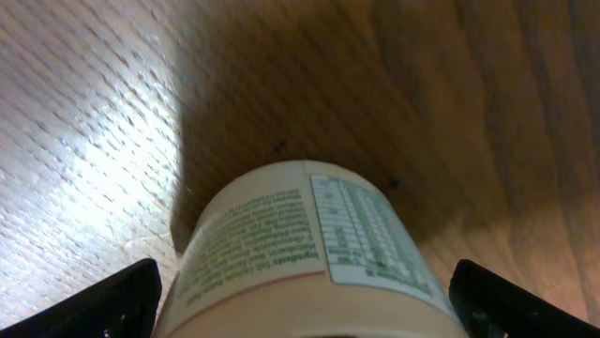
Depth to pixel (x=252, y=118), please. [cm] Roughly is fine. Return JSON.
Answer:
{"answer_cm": 9}
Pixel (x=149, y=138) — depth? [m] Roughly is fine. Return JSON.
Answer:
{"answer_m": 0.09}
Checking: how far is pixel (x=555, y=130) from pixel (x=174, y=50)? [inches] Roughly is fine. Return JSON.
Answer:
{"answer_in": 5}
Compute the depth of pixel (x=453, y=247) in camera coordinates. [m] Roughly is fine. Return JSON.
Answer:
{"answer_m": 0.11}
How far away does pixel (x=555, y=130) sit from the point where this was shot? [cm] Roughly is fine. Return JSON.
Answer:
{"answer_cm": 10}
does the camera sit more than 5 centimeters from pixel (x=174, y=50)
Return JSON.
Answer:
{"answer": true}
